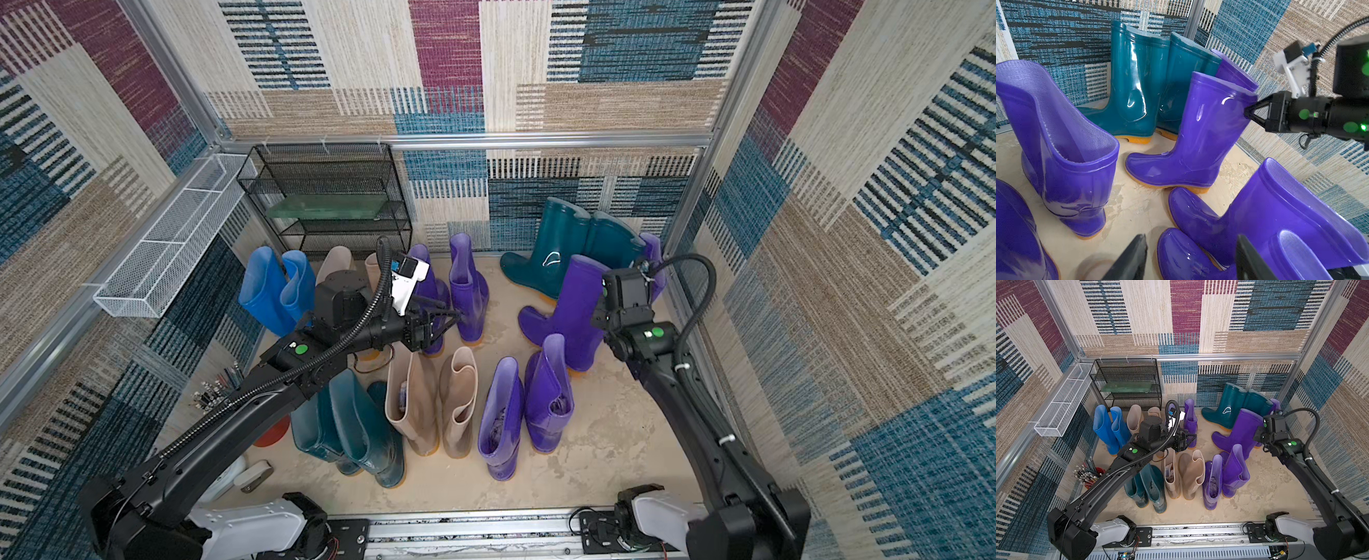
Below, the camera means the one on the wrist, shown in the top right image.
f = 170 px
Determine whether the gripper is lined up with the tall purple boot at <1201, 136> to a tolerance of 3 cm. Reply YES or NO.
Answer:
NO.
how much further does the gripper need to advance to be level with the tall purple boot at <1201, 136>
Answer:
11.7 in forward.
